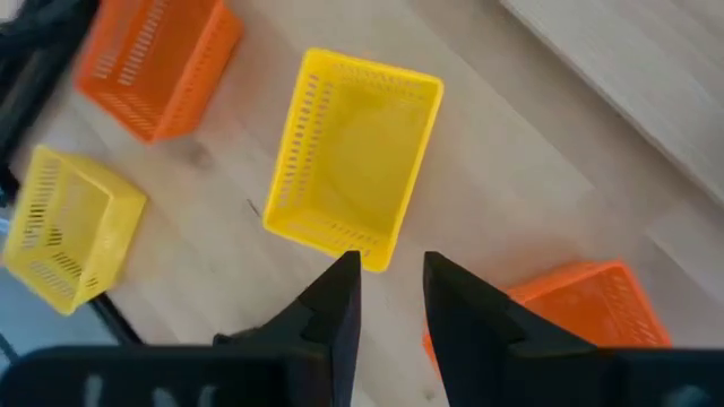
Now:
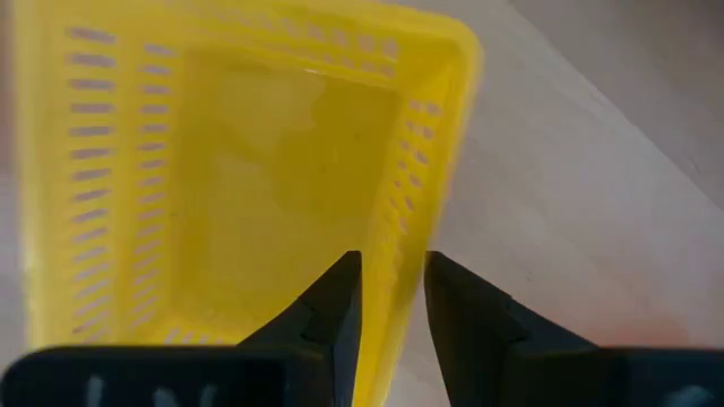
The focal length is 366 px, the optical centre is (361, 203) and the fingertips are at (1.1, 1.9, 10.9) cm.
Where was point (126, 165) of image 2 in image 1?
[305, 138]
